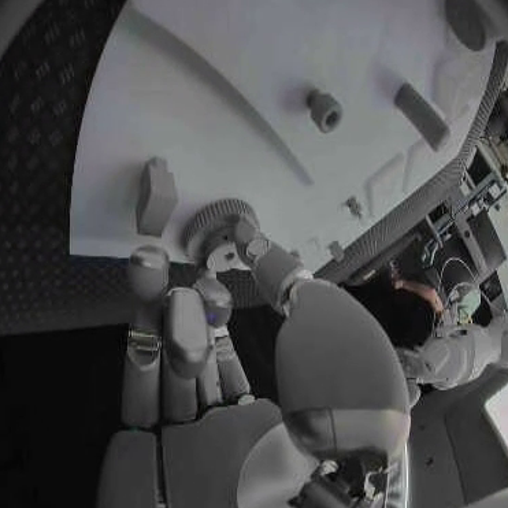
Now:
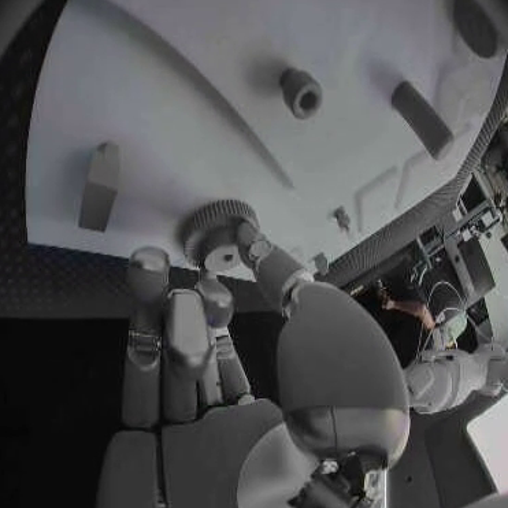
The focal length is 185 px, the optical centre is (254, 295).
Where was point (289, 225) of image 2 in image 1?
[307, 217]
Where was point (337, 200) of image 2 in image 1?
[349, 190]
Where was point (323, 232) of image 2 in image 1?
[337, 220]
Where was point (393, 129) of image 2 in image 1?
[397, 122]
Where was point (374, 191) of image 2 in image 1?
[382, 178]
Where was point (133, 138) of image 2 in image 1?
[177, 152]
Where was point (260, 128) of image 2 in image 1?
[288, 138]
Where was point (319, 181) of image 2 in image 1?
[334, 176]
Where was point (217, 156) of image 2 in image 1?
[248, 163]
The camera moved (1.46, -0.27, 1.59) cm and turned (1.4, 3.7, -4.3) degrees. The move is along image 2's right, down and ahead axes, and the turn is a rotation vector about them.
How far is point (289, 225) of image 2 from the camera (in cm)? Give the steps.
Match in image 1: (307, 217)
Lens distortion: too large to triangulate
Depth ≈ 17.4 cm
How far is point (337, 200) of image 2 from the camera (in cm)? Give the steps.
Match in image 1: (349, 190)
Lens distortion: too large to triangulate
Depth ≈ 16.3 cm
